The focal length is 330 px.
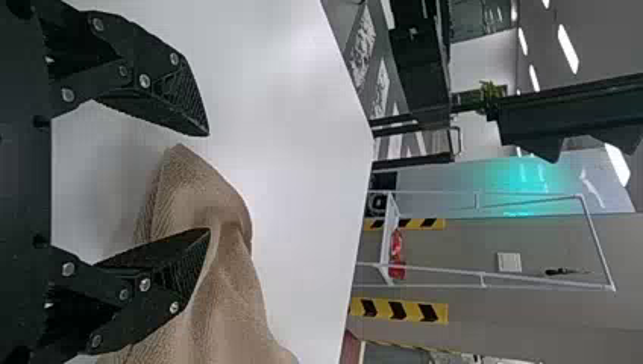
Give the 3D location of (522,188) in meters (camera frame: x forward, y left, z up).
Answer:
(2.251, -1.348, -0.057)

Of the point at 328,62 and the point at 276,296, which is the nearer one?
the point at 276,296

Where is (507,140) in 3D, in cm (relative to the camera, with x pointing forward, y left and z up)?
(184.4, -101.9, 22.7)

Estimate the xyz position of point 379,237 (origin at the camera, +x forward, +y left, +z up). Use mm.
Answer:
(2448, -397, -422)

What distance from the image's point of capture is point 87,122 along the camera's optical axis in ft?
0.719

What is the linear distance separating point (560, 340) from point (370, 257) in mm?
1192

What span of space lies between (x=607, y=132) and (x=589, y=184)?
0.649 meters

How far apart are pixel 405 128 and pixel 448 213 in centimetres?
68.5

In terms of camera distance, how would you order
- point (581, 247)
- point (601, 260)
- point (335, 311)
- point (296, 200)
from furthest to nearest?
point (581, 247), point (601, 260), point (335, 311), point (296, 200)

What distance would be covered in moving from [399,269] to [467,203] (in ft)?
2.346

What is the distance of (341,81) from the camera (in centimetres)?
63.9

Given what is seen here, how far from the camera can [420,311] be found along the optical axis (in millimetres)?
2020

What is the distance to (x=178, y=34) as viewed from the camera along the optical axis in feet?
0.954

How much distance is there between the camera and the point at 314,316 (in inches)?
18.32

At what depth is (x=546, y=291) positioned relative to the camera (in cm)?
180.6

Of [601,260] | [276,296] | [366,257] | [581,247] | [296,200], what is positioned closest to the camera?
[276,296]

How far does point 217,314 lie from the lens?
28.2 cm

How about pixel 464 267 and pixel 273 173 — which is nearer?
pixel 273 173

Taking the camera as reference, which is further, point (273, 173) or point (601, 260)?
point (601, 260)

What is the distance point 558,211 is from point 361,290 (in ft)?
4.494

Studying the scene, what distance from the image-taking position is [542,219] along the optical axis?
208.9 cm

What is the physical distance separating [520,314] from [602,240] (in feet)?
2.140

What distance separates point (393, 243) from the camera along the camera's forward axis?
2.110 m
